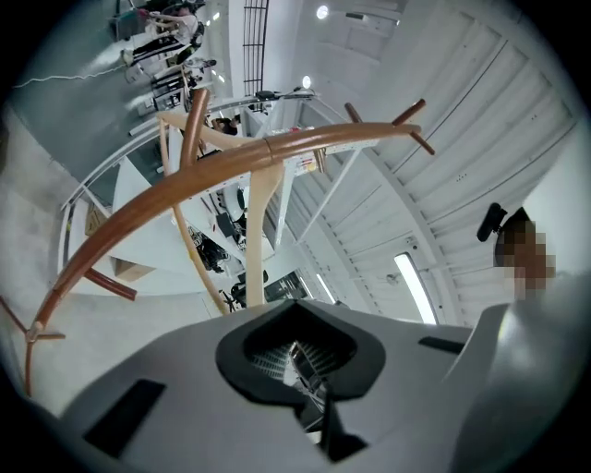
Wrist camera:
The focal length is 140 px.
### the spot at x=240, y=237 vs the spot at x=266, y=173, which is further away
Reply in plain English.
Between the spot at x=240, y=237 and the spot at x=266, y=173, the object deeper in the scene is the spot at x=240, y=237.

### Point to a rack, then give the depth in cm.
x=186, y=189, 11.2 cm

### How distant is the spot at x=329, y=169 from the spot at x=342, y=176, in cm? Reply in plain English.
Measured in 3D, the distance from the spot at x=342, y=176 to the spot at x=329, y=169 is 11.9 cm.

